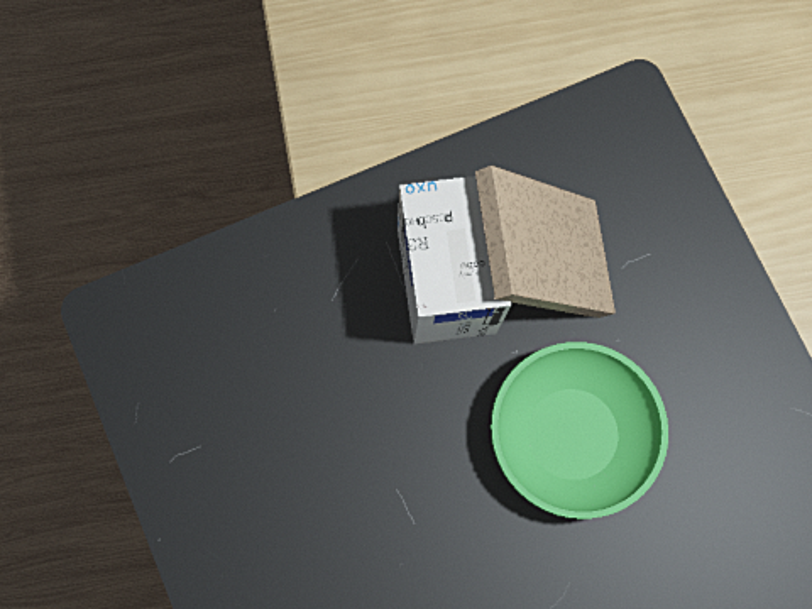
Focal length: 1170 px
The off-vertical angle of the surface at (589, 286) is 39°.
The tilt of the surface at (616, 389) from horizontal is 42°.
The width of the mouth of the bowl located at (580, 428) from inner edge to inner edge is 107 millimeters.
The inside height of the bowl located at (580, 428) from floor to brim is 29 millimeters.
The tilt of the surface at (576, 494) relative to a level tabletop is 42°.
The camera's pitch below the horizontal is 77°.
